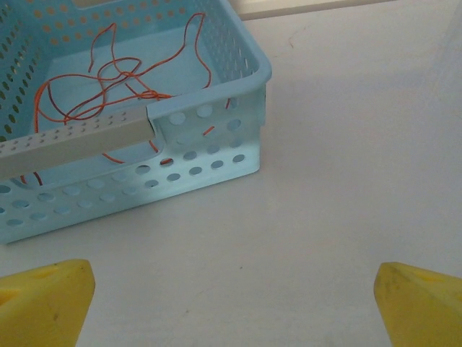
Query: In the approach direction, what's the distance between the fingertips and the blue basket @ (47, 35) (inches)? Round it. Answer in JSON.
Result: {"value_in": 12}
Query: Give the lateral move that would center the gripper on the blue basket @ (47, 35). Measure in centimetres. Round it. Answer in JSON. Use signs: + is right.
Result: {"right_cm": -22}
